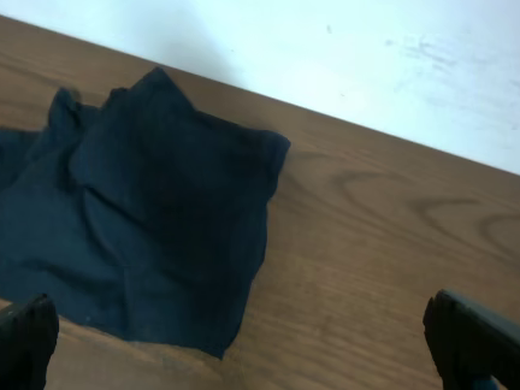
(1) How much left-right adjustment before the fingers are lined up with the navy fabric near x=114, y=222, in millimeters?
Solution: Approximately 124 mm to the left.
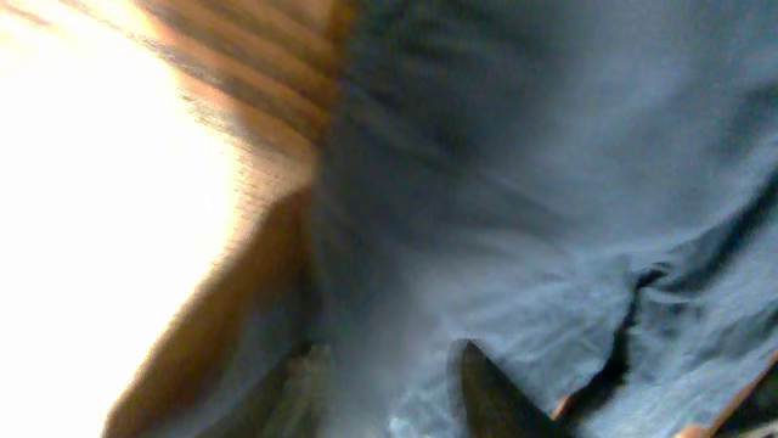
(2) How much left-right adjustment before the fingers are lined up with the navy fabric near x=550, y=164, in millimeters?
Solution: Approximately 77 mm to the right.
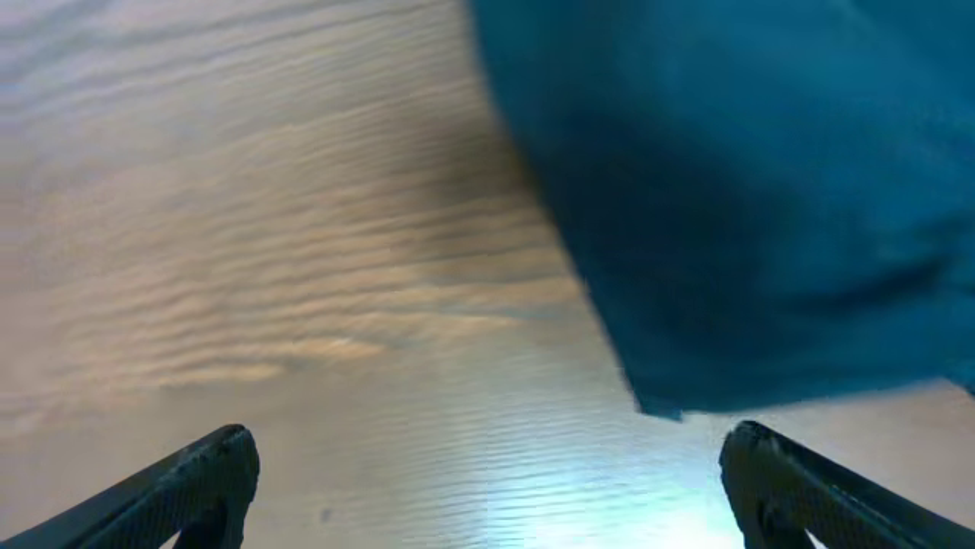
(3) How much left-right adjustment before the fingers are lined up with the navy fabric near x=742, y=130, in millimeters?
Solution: Approximately 128 mm to the right.
